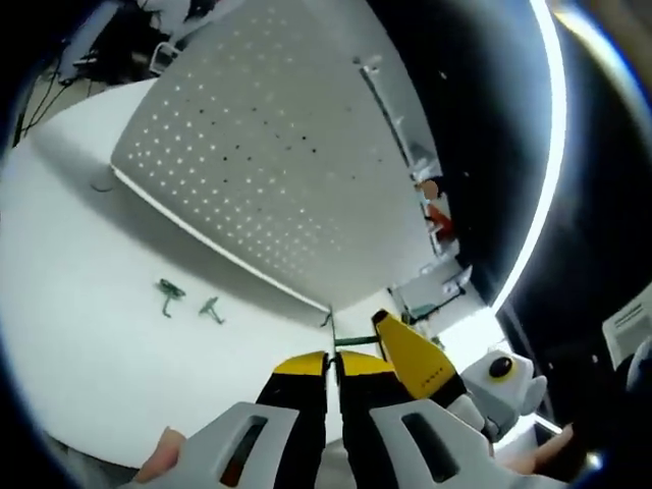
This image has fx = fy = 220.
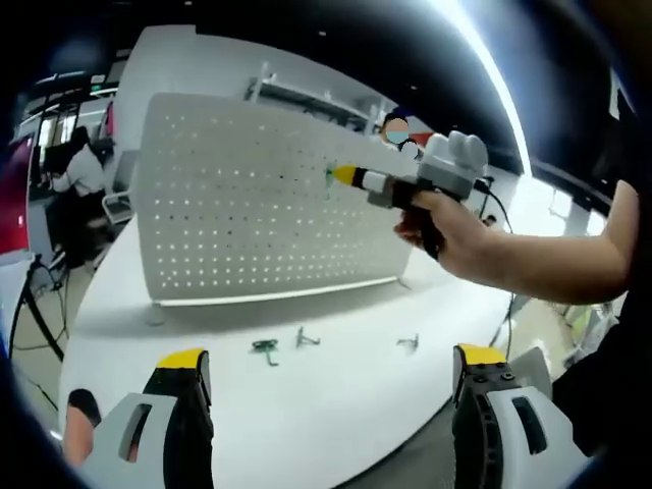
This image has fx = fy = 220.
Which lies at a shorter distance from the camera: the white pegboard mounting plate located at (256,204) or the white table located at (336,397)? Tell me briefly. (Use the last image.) The white table is closer.
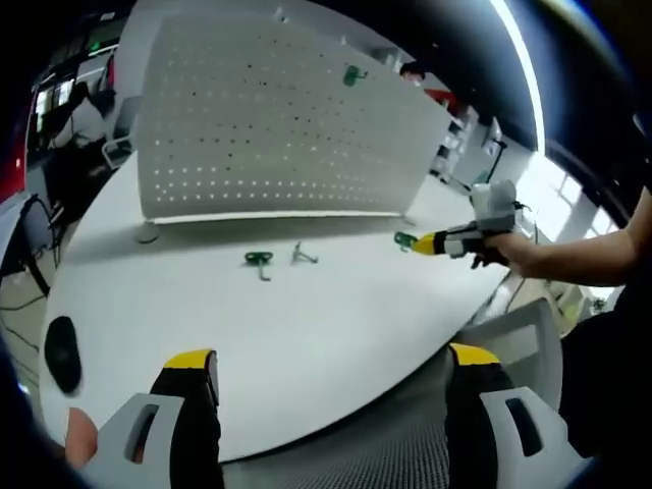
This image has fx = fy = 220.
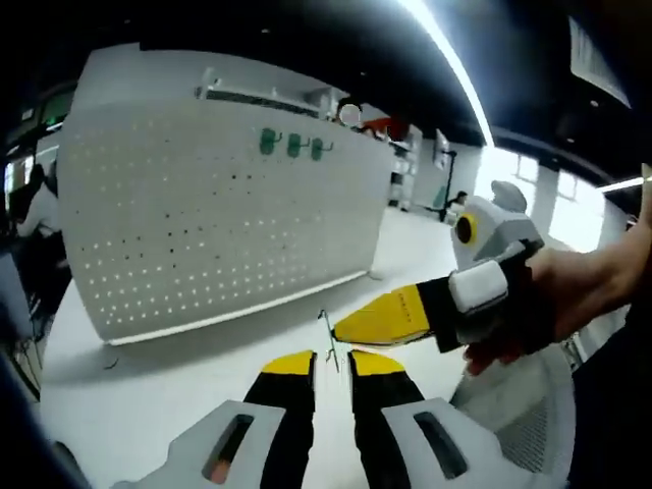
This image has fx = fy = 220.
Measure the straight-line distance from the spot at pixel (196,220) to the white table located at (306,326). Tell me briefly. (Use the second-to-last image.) That's roughly 28.3 cm.
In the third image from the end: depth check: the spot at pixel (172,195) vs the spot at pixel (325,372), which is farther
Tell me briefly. It's the spot at pixel (325,372).
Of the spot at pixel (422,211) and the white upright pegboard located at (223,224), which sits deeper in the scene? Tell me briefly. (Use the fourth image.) Farther: the spot at pixel (422,211)
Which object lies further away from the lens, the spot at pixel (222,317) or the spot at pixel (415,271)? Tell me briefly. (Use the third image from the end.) Looks like the spot at pixel (415,271).
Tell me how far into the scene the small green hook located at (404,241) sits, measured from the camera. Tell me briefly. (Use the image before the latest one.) About 35.1 cm from the camera.
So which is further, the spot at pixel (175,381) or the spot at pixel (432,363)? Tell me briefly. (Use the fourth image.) I'd go with the spot at pixel (432,363).
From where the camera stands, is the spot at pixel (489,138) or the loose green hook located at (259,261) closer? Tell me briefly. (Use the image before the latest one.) The loose green hook located at (259,261), I think.
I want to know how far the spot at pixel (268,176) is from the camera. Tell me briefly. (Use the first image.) Roughly 30.2 cm.
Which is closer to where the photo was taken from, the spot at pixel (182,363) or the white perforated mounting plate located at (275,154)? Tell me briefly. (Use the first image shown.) The spot at pixel (182,363) is closer to the camera.
